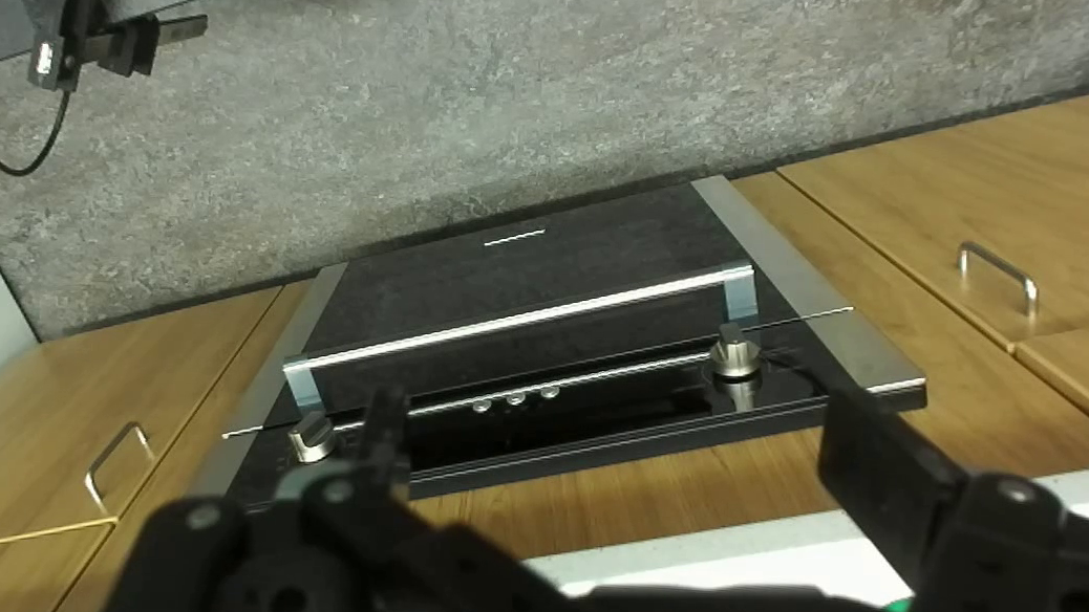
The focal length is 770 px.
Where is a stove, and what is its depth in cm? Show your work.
Pixel: (612, 332)
Edges: (243, 398), (833, 289)
Size in pixels = √((833 - 243)² + (398 - 289)²) = 600 px
Real size ≈ 59.3 cm
Depth = focal length · real size / size in pixels = 770 · 59.3 / 600 = 76.1 cm
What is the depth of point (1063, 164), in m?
0.839
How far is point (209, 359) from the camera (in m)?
1.050
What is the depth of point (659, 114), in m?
1.176
